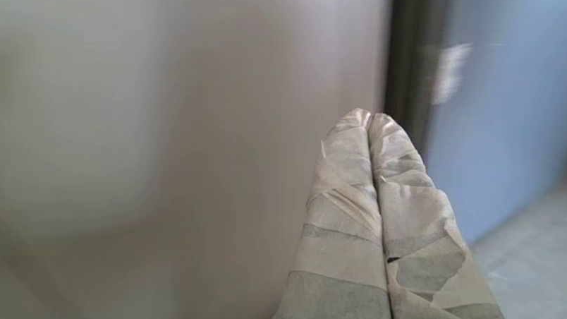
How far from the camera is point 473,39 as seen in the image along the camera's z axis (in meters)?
0.60

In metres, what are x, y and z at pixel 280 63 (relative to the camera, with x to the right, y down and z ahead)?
(-0.005, -0.120, 0.578)

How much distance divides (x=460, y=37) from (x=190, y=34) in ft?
1.13

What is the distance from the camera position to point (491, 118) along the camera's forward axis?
2.482ft

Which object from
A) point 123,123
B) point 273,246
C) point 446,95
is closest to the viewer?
point 123,123

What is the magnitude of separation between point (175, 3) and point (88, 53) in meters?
0.10

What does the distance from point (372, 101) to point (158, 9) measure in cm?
36.3

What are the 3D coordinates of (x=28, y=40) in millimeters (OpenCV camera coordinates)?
(-223, -105, 426)

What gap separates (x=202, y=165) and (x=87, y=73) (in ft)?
0.64

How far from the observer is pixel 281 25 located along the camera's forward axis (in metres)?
0.54

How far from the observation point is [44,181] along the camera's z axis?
0.53m

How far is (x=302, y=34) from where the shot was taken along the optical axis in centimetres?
56.6

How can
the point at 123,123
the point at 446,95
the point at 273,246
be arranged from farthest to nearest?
the point at 273,246
the point at 446,95
the point at 123,123

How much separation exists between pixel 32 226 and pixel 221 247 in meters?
0.28

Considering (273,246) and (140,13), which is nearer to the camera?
(140,13)

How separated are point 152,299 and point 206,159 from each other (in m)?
0.28

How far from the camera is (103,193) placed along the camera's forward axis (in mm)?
573

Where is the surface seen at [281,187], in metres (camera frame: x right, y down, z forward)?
(-0.004, 0.042, 0.734)

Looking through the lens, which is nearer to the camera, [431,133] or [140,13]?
[140,13]

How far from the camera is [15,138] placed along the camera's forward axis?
1.568 ft

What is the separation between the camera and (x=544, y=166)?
103.4 centimetres

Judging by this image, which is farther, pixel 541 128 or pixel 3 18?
pixel 541 128

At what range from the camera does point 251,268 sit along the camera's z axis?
0.84 m
